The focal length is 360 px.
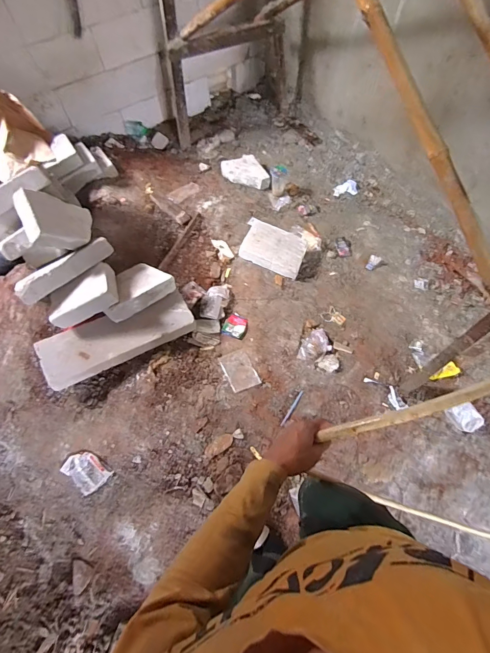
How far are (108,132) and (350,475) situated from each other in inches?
85.43

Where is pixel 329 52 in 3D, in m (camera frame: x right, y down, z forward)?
(0.432, -1.410, 1.839)

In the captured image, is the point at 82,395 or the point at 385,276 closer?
the point at 82,395

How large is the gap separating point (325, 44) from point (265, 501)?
220.7 cm

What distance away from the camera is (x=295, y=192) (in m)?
1.919

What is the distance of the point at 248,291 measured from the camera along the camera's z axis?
5.432 ft

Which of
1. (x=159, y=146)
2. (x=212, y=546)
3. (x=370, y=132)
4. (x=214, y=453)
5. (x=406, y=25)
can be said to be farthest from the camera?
(x=159, y=146)

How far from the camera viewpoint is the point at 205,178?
6.530 feet

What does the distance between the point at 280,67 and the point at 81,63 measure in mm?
1039

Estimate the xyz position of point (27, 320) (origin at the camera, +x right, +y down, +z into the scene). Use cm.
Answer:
(-85.9, -2.2, 141.2)

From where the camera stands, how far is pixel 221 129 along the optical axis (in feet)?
7.210

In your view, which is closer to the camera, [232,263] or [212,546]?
[212,546]

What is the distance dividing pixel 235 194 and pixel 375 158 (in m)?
0.767

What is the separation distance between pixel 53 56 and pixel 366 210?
1666 millimetres

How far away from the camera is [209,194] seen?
1.922m

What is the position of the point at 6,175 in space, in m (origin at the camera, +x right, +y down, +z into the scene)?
(-0.858, -0.543, 1.287)

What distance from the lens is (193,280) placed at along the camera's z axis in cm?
167.3

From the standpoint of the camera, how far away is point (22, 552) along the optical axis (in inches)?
47.68

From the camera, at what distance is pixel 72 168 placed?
1703mm

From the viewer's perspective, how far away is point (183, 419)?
4.464 feet

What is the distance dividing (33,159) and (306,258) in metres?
1.201

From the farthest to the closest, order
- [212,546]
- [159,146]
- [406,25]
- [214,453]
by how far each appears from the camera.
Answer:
[159,146], [406,25], [214,453], [212,546]

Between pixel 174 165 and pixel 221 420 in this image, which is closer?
pixel 221 420
